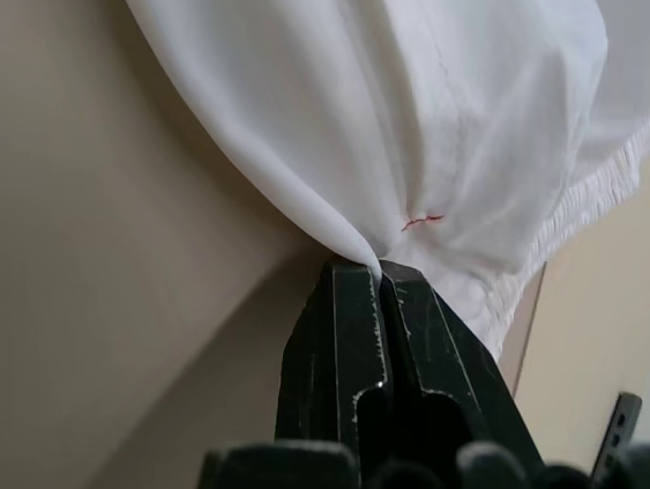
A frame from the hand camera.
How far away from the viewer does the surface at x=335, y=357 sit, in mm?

62 millimeters

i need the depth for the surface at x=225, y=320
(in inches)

3.3 inches

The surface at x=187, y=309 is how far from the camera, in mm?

79 millimeters

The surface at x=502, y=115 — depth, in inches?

3.8 inches

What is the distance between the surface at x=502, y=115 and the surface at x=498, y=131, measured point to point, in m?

0.003 meters

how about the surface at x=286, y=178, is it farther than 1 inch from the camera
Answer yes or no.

yes

